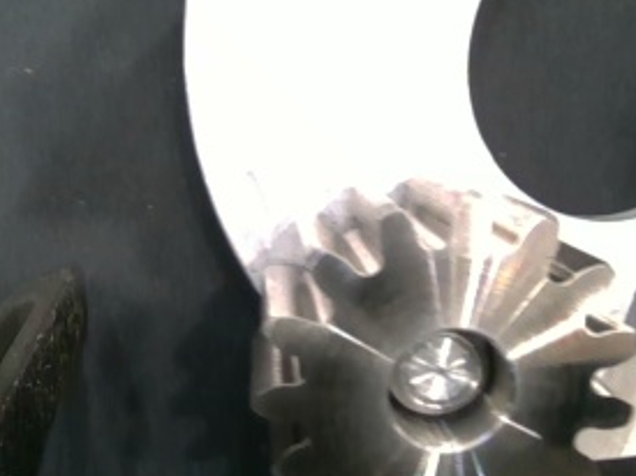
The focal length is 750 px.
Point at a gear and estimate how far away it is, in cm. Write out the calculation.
Pixel: (433, 340)
Edge pixels: (258, 352), (601, 386)
Size in pixels = √((601 - 258)² + (386 - 352)²) = 345 px
Real size ≈ 4.6 cm
Distance = focal length × real size / size in pixels = 750 × 4.6 / 345 = 10.0 cm
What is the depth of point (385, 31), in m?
0.117
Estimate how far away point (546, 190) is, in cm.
13.0
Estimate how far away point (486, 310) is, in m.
0.095
